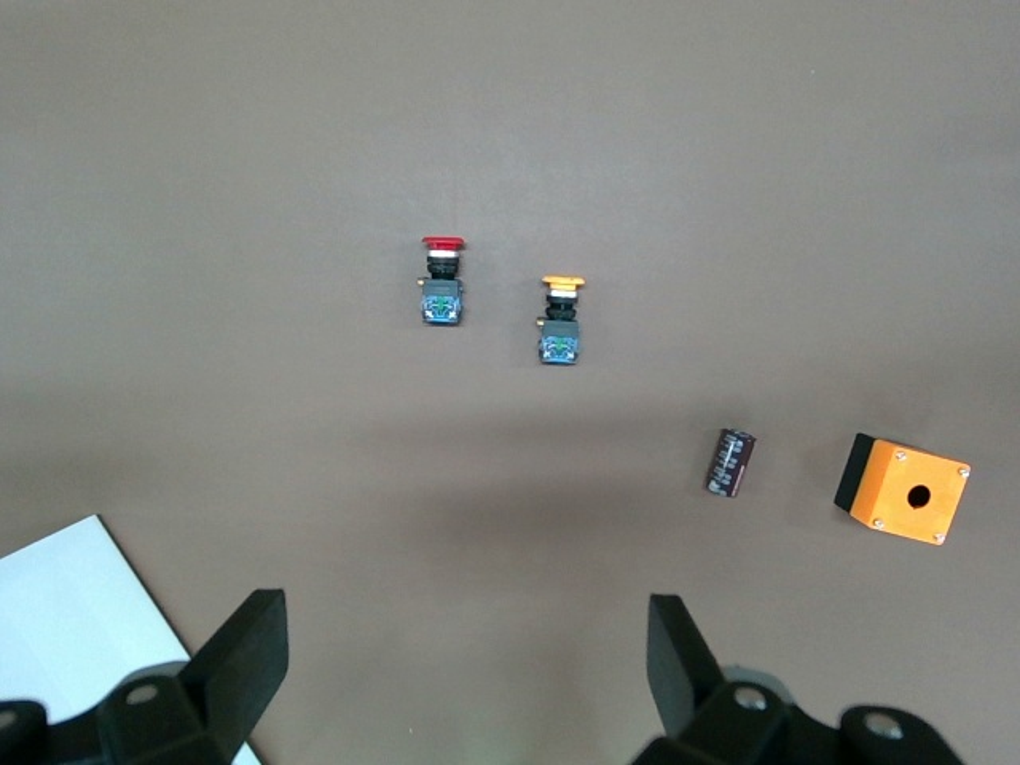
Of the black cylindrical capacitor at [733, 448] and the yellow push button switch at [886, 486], the black cylindrical capacitor is less tall.
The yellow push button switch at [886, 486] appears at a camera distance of 54.7 centimetres.
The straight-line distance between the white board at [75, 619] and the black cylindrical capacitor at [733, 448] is 61.6 centimetres.
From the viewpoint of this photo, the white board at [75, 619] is 54.3 centimetres away.
